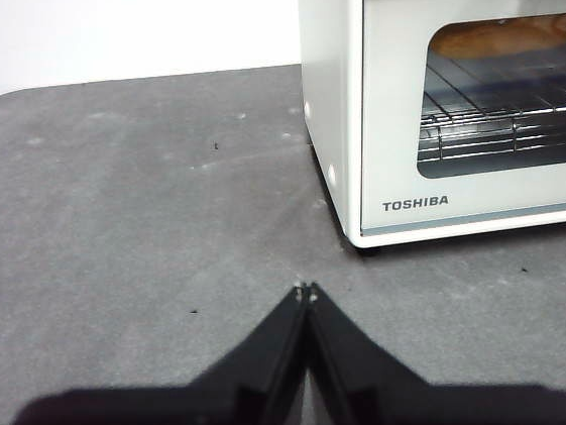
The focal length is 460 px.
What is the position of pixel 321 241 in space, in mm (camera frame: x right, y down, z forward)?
(27, 20, 316)

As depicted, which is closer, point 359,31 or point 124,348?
point 359,31

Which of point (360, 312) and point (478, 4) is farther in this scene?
point (360, 312)

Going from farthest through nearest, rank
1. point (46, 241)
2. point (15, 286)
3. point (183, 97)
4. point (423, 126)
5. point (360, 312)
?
point (183, 97) > point (46, 241) > point (15, 286) > point (360, 312) > point (423, 126)

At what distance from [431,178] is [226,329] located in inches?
5.57

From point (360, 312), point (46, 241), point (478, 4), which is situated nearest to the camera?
point (478, 4)

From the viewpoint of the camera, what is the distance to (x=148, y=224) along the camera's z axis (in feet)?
1.146

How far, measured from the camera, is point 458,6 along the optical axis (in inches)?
7.97

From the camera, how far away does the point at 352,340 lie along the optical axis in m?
0.094

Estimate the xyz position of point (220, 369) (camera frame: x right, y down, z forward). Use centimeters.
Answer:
(-1.1, 2.9, 8.5)

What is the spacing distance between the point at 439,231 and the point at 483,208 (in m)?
0.029

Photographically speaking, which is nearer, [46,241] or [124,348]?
[124,348]

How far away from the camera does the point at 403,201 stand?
0.846 ft

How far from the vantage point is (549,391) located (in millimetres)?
55

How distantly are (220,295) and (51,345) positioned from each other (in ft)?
0.306

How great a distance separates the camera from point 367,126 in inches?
9.12

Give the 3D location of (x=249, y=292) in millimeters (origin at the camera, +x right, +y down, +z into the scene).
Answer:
(-20, 48, 280)

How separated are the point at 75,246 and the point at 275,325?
0.273 meters

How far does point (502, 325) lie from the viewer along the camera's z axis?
0.798ft

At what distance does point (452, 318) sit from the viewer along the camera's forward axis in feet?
0.821

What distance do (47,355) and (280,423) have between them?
0.694 feet

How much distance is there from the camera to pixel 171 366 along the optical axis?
0.240 m

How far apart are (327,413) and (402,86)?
0.170 meters
